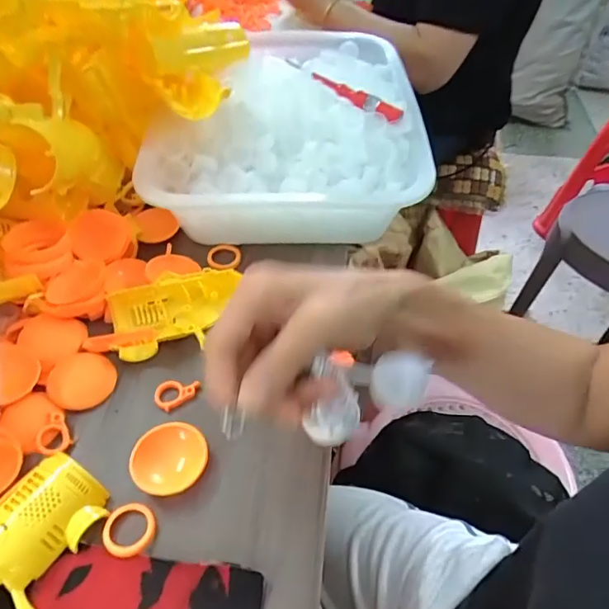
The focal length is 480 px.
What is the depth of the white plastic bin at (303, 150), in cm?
58.4
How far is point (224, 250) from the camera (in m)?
0.521
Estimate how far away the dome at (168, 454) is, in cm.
36.7
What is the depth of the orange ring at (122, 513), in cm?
34.2
